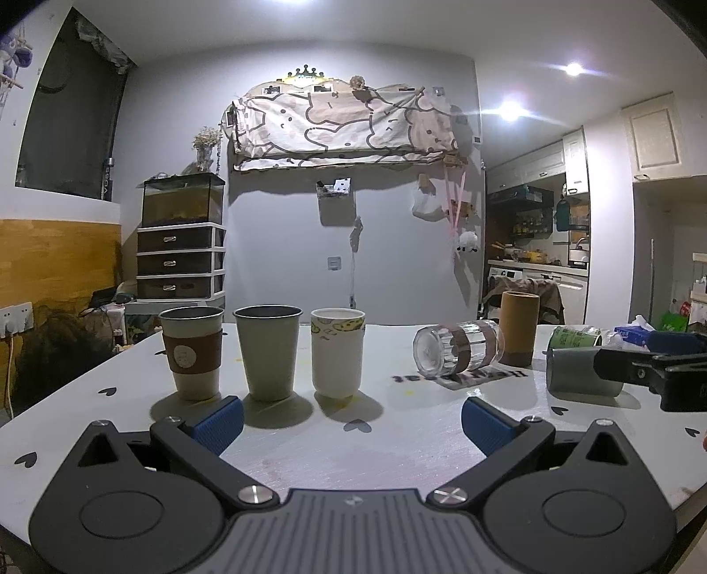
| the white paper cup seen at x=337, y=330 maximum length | 4.5 inches |
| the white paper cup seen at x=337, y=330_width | 2.4 inches |
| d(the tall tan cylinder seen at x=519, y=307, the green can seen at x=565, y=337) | 3.8 inches |
